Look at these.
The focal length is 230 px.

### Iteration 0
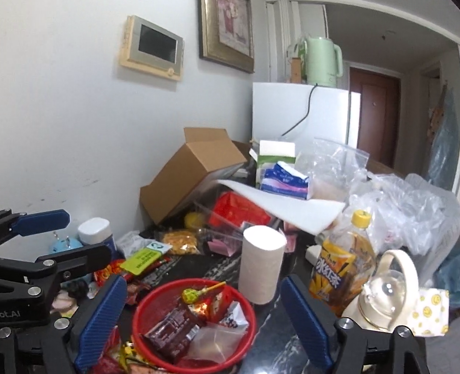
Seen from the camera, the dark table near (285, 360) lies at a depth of 263 mm.
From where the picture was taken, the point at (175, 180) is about 517 mm away.

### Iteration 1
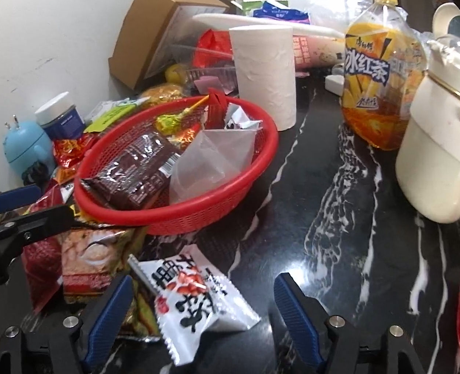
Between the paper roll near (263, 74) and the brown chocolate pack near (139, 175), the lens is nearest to the brown chocolate pack.

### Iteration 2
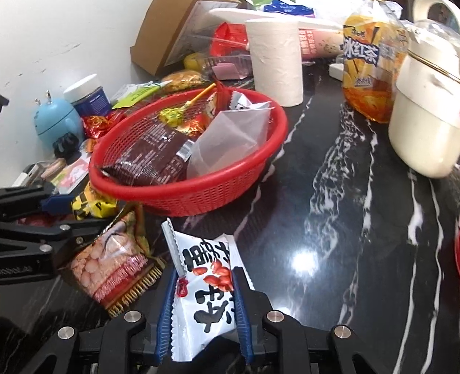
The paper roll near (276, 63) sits 268 mm from the camera.
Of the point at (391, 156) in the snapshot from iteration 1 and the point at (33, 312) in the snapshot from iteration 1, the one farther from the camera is the point at (391, 156) in the snapshot from iteration 1.

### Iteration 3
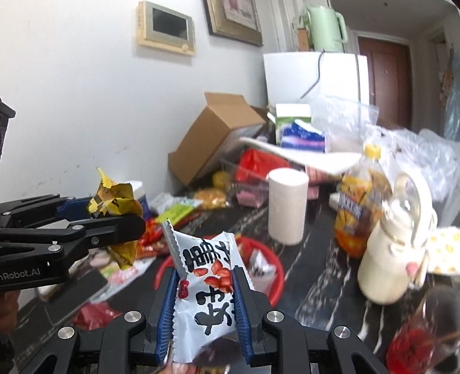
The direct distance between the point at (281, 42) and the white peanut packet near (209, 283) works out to 1780 mm.
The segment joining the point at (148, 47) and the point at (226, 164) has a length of 405 mm.

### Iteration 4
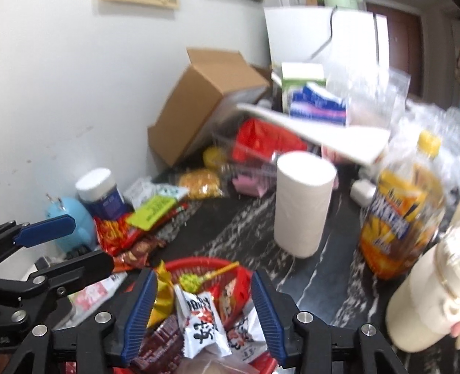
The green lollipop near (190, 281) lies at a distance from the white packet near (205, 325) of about 71 mm.
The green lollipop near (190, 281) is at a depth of 239 mm.
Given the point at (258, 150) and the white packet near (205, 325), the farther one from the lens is the point at (258, 150).
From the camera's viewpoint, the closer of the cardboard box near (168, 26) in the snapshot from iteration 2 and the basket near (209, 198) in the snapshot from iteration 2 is the basket.
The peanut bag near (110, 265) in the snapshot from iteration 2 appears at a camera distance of 111 mm.
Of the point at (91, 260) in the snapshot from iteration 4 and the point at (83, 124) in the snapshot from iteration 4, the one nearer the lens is the point at (91, 260) in the snapshot from iteration 4.
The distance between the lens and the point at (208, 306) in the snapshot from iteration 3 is 91 mm.
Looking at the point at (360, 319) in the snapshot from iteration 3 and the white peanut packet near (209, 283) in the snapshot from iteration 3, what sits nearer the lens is the white peanut packet near (209, 283) in the snapshot from iteration 3.
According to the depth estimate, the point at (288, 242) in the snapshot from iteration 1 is 163 mm from the camera.
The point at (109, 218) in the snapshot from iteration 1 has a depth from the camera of 122 mm.
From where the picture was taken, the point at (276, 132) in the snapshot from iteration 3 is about 750 mm away.
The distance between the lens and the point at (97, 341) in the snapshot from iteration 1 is 55 mm.
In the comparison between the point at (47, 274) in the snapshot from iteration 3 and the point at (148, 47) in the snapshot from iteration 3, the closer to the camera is the point at (47, 274) in the snapshot from iteration 3.
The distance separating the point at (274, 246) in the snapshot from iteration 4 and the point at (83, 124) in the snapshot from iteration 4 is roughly 409 mm.
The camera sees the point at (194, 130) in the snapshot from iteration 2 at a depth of 235 mm.
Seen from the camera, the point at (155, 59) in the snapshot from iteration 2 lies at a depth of 447 mm.
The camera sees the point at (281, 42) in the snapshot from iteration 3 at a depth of 1409 mm.
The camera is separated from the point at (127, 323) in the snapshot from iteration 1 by 107 mm.
